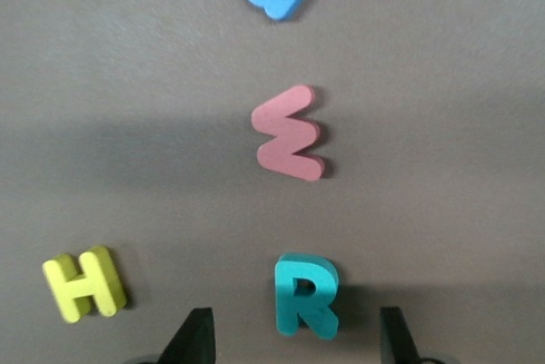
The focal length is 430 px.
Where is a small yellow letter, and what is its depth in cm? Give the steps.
Location: (98, 282)
Edges: (54, 298), (116, 273)
Size in pixels = √((116 − 54)² + (298 − 273)²) = 67 px
Actual size ≈ 3.2 cm
Distance from the camera = focal length × actual size ÷ size in pixels = 430 × 3.2 ÷ 67 = 20.5 cm
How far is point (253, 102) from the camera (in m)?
0.169
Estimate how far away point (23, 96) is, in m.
0.186
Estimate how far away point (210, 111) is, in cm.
17.3
